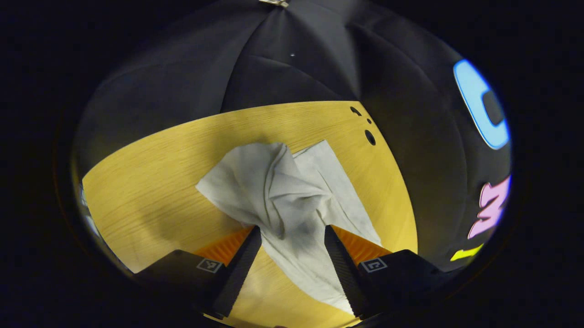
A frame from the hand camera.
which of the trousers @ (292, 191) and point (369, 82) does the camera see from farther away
It's point (369, 82).
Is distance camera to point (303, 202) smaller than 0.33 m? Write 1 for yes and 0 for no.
1
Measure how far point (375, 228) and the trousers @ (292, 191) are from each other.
~0.239 m
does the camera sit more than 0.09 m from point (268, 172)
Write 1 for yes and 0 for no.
1
